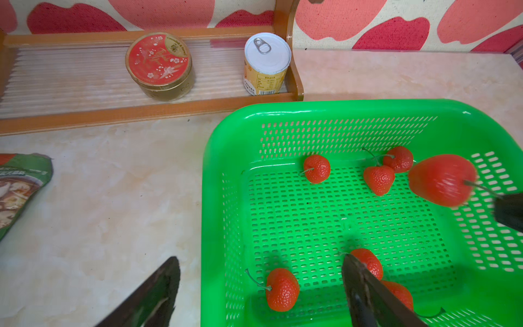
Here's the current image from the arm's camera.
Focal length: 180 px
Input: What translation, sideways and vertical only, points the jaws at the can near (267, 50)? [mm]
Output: 15 millimeters to the right, then 103 millimeters up.
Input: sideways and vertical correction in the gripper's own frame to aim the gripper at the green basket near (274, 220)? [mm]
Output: 23 millimeters to the right, then 96 millimeters down.
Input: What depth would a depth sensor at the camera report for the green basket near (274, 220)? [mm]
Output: Approx. 254 millimeters.
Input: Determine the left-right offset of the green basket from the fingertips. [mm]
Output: 23 millimeters to the right.
